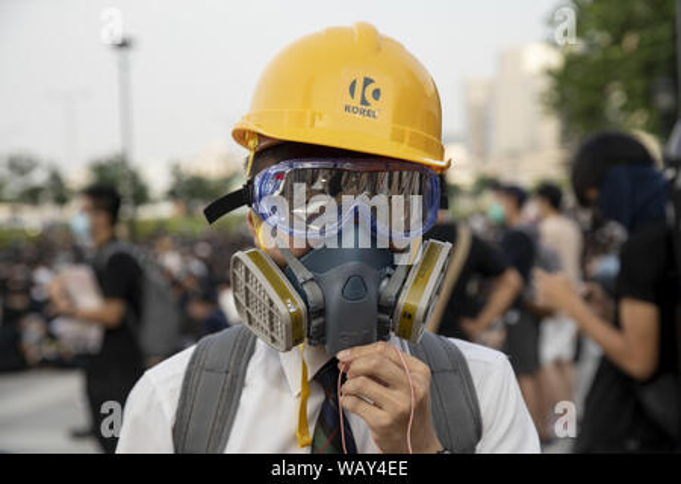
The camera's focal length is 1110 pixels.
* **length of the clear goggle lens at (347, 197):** 182 millimeters
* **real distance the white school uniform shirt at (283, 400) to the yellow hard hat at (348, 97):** 330 millimeters
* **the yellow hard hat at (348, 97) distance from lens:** 1052 millimeters
